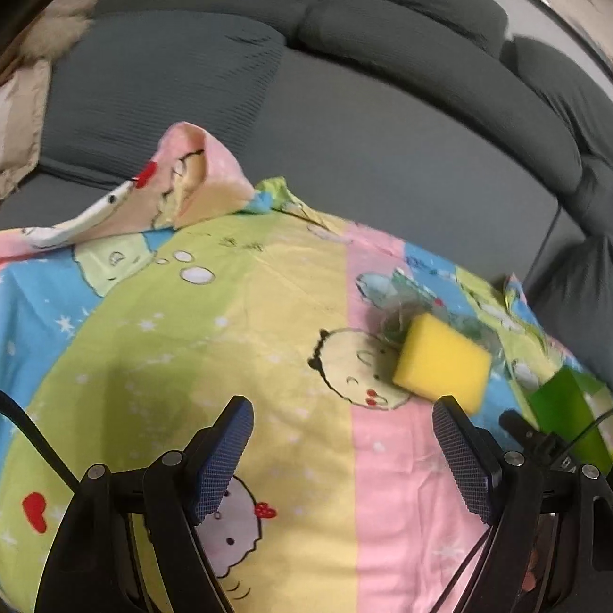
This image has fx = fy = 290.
To fit around the yellow sponge at (440, 362), the fingers should spread 0.06 meters.
Seen from the camera, the cartoon-print blanket at (123, 322) lies at a depth of 0.19 meters.
The camera sees the yellow sponge at (440, 362) at a depth of 0.23 meters.
